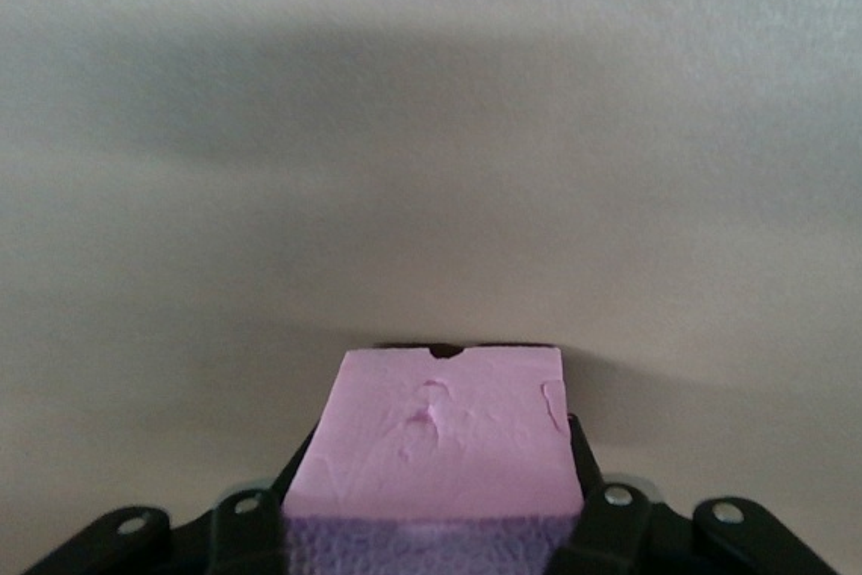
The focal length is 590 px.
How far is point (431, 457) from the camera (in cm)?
12.4
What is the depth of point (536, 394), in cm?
14.6
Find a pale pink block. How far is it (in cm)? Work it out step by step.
Location: (425, 438)
Endpoints: (313, 436), (569, 431)
Apparent size = √((569 - 313)² + (436 - 431)²) = 256 px
Real size ≈ 5.8 cm
Depth = focal length × real size / apparent size = 590 × 5.8 / 256 = 13.4 cm
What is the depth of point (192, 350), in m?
0.18
